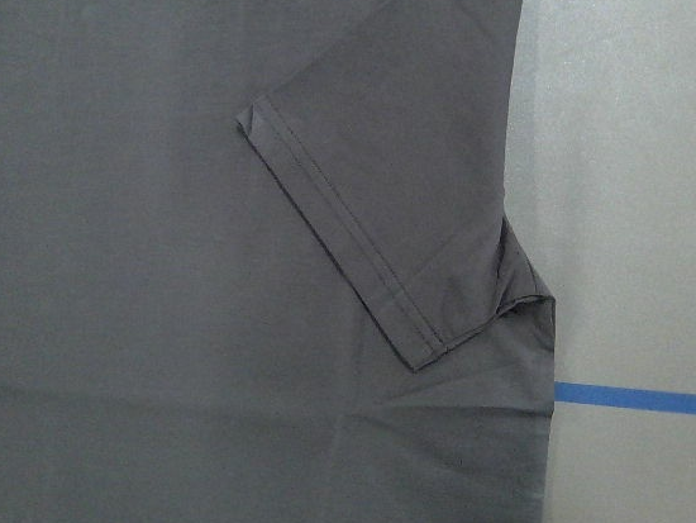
[INFO] depth reading for the spot at pixel (551,381): 304 mm
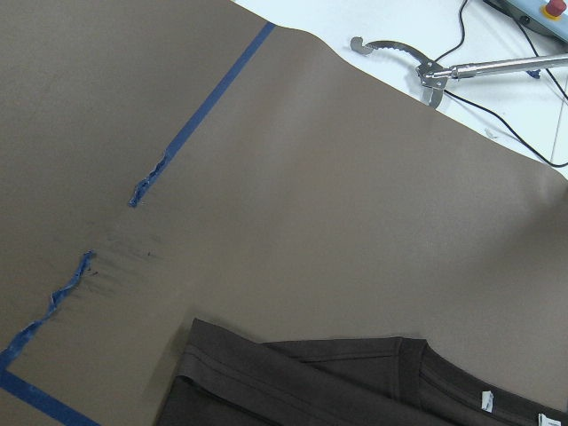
[INFO] depth reading for the spot at pixel (91,357): 284 mm
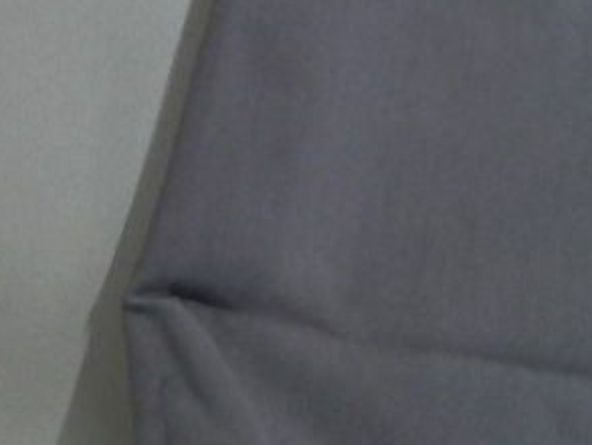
[INFO] depth reading for the spot at pixel (257,300): 206 mm
